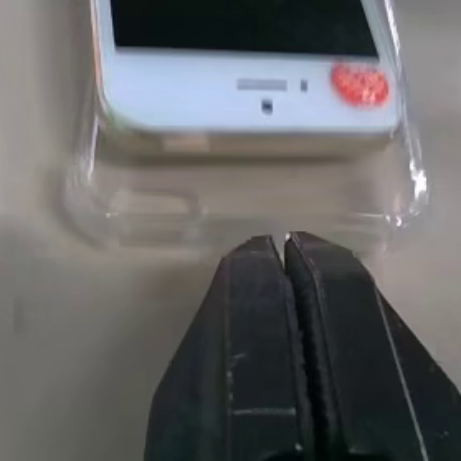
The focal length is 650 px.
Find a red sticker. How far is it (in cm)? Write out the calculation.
Location: (361, 86)
Edges: (332, 85), (389, 85)
Span in pixels = 389 - 332 = 57 px
Physical span ~ 1.1 cm
Distance from the camera = focal length * physical span / span in pixels = 650 * 1.1 / 57 = 12.5 cm
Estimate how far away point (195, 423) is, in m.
0.062
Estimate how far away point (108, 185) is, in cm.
10.7
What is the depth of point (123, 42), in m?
0.108
